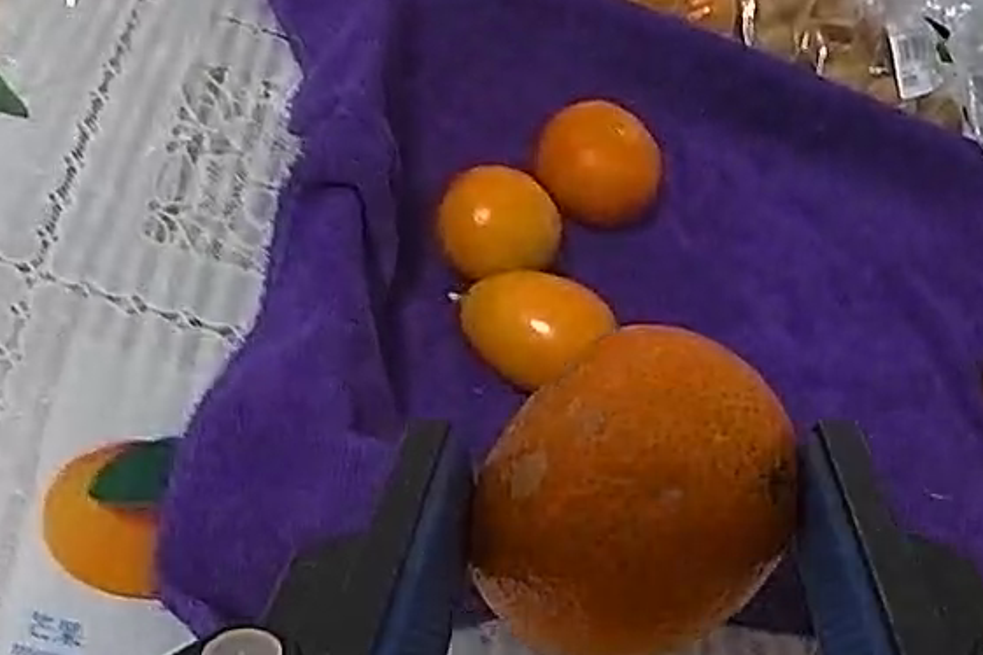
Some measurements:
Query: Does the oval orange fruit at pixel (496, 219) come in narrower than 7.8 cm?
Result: yes
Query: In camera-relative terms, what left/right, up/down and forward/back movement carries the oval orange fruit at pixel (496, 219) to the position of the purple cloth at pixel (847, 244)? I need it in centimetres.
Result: right by 11.9 cm, down by 1.4 cm, forward by 11.7 cm
